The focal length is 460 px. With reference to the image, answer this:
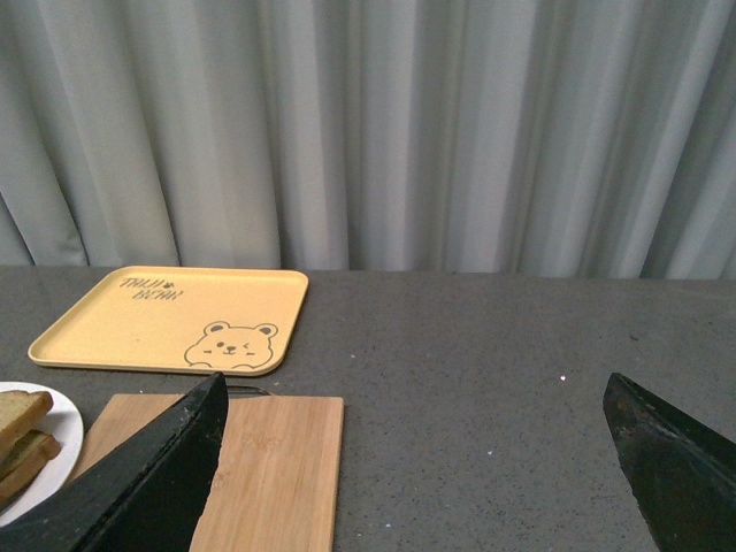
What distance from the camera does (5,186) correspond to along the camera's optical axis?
0.657 m

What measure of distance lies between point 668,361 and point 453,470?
318 millimetres

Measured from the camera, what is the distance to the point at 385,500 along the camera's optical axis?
383 mm

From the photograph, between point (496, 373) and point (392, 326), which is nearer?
point (496, 373)

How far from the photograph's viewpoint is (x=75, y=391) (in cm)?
49.7

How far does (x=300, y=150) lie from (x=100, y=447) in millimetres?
438

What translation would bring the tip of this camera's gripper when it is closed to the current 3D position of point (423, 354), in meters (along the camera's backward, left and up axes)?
(-0.450, -0.058, -0.065)

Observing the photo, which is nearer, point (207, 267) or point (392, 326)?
point (392, 326)

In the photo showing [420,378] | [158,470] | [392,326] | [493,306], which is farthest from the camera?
[493,306]

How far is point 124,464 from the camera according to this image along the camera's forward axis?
70 mm

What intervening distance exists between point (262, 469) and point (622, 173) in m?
0.630

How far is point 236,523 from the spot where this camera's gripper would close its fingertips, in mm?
313

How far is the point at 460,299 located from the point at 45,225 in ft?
2.091

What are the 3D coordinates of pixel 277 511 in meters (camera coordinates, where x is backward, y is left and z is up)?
(-0.354, 0.071, -0.179)

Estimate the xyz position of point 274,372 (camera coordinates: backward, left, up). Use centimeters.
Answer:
(-52.6, 10.8, -10.4)

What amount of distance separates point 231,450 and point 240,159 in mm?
400

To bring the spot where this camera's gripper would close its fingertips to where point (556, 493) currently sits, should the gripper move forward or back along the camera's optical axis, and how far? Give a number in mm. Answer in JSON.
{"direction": "forward", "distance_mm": 287}

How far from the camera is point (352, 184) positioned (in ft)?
2.313

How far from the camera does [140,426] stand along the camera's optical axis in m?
0.436

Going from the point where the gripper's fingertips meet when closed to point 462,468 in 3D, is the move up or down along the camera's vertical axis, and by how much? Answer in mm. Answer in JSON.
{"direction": "down", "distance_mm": 145}

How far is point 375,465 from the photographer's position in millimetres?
413

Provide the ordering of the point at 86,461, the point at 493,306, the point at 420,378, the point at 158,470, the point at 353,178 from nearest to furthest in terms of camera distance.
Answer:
1. the point at 158,470
2. the point at 86,461
3. the point at 420,378
4. the point at 493,306
5. the point at 353,178

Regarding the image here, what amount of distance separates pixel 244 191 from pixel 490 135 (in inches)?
14.10

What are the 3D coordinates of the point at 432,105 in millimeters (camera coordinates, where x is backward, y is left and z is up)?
(-635, -89, 245)

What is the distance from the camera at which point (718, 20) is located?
1.776 feet

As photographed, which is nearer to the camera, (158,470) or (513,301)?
(158,470)

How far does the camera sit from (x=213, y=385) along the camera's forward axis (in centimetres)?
9.2
